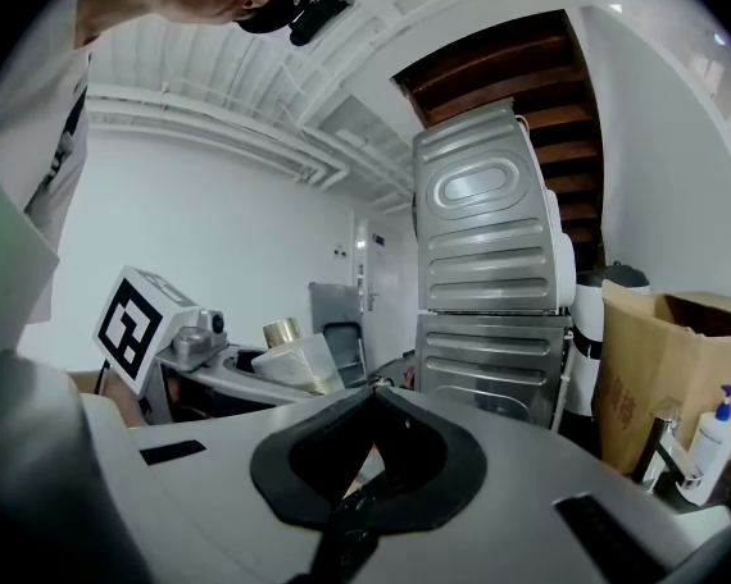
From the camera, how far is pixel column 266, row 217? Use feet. about 5.4 feet
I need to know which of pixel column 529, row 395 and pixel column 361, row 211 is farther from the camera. pixel column 361, row 211
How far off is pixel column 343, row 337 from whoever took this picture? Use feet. about 6.4 feet
